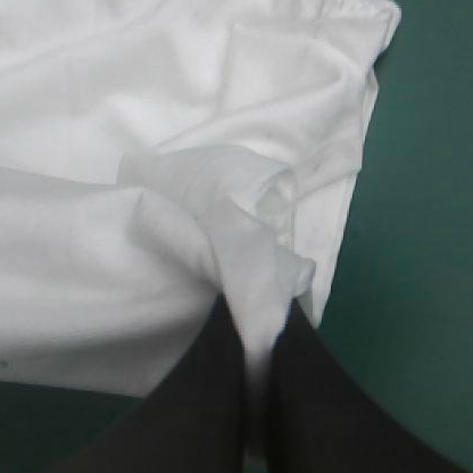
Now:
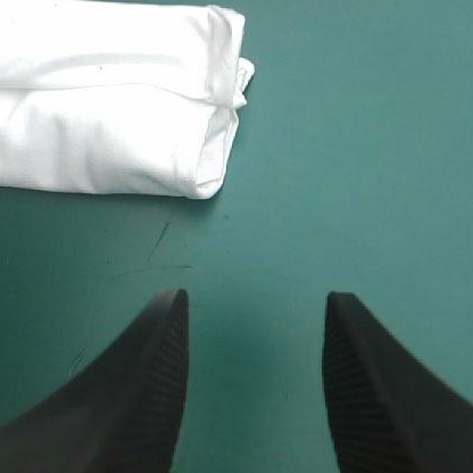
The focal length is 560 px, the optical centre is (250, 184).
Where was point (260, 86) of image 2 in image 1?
[406, 54]
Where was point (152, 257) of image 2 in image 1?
hidden
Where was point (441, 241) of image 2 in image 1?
out of view
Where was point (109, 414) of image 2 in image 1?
on the gripper
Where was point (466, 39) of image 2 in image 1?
out of view
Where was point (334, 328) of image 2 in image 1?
on the gripper
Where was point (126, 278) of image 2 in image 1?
hidden
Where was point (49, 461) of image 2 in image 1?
on the gripper
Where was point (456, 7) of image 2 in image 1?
out of view
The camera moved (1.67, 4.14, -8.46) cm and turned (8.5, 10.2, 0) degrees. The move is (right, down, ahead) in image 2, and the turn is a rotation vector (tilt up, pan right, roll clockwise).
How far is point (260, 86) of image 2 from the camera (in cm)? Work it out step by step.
Match in image 1: (406, 54)
Lens distortion: small
Without the rotation = (406, 54) rotated by (-8.5, -10.2, 0) degrees = (300, 142)
Shift in y = 142 - 86 = 56 px
Pixels from centre = 142 - 184 = -42 px
Depth = (focal length × move down - pixels from centre × move ahead) / shift = (560 × 4.14 - (-42) × (-8.46)) / 56 = (2318.4 - 355.32) / 56 = 1963.08 / 56 = 35.1 cm
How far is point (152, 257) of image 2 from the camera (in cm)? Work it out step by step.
Match in image 1: hidden, so can't triangulate
Estimated depth ≈ 32.5 cm
